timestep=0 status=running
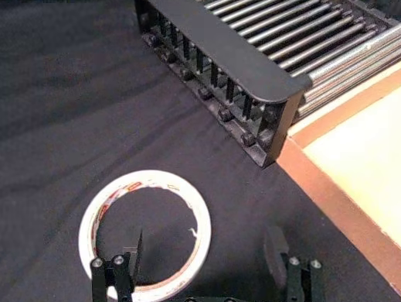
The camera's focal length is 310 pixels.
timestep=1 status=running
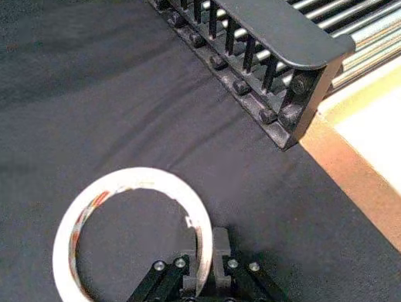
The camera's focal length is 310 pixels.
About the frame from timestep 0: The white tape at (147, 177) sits 24 centimetres from the camera.
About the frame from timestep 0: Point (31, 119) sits 29 centimetres from the camera.
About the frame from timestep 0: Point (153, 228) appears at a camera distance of 22 centimetres.
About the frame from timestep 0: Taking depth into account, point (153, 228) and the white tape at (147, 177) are 4 centimetres apart.
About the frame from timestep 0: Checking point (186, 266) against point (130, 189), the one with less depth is point (186, 266).
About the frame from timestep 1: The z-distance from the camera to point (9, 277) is 18 centimetres.
